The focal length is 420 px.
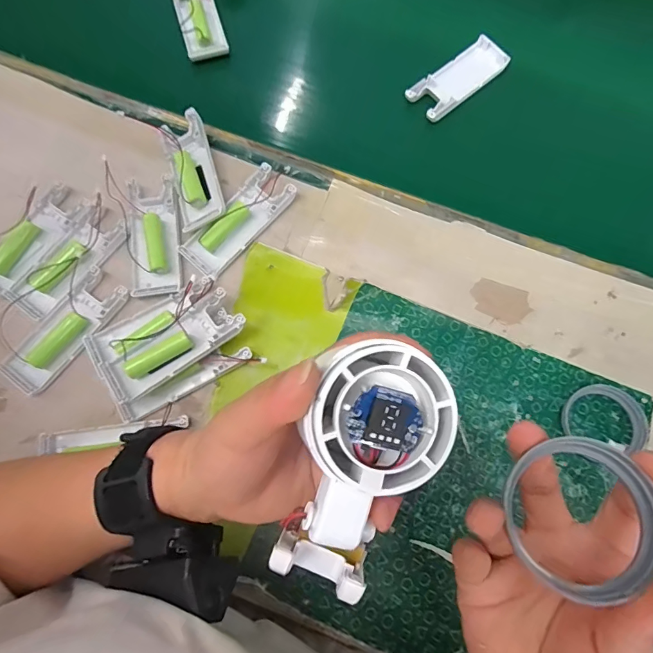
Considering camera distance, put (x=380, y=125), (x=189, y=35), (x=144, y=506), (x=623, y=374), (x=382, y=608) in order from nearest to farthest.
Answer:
(x=144, y=506)
(x=382, y=608)
(x=623, y=374)
(x=189, y=35)
(x=380, y=125)

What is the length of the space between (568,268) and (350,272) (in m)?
0.183

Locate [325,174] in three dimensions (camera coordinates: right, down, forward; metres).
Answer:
(0.000, -0.135, 0.380)

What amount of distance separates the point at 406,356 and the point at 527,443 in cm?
6.4

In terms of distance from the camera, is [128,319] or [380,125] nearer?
[128,319]

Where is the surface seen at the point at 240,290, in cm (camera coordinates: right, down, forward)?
(-7.0, -2.9, 34.9)

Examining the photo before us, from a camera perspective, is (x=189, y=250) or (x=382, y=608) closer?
(x=382, y=608)

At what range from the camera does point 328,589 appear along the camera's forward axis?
0.287 meters

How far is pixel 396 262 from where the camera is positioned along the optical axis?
1.168 feet

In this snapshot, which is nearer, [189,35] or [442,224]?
[442,224]

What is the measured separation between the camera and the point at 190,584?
0.198 m

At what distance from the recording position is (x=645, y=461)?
6.15 inches

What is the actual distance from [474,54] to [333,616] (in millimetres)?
511

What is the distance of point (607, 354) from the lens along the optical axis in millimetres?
331

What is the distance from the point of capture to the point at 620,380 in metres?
0.325

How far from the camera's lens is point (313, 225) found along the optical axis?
364 mm

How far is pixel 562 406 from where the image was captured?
12.58 inches

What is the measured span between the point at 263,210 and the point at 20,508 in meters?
0.263

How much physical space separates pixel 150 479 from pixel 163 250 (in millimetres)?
205

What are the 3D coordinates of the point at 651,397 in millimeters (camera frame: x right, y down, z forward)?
(257, 56, 320)

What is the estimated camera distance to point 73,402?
330 millimetres

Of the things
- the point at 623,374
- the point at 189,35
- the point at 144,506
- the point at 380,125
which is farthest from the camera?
the point at 380,125

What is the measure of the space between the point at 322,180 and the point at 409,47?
0.508 meters
